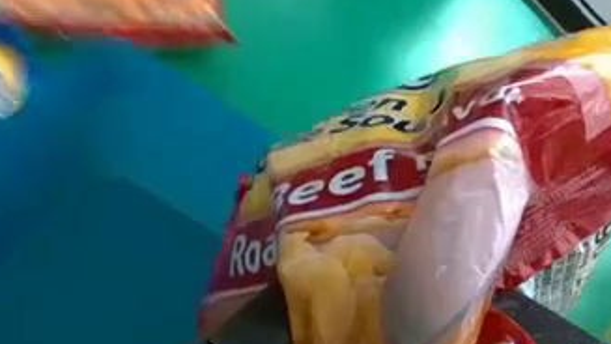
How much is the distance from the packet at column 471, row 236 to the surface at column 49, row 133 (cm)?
22.1
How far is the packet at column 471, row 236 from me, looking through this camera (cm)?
6.9
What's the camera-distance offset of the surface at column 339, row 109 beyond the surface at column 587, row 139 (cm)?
24.0
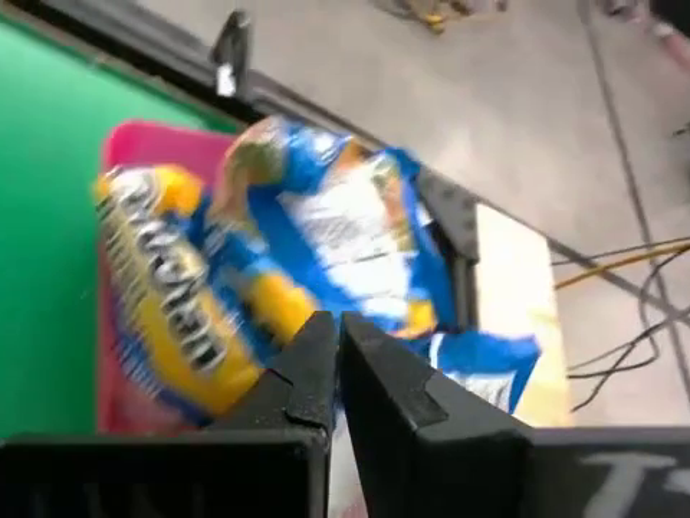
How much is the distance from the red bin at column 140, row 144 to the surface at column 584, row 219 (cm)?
256.0
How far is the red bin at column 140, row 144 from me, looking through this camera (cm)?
18.9
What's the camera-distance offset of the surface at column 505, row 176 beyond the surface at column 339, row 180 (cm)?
203.8
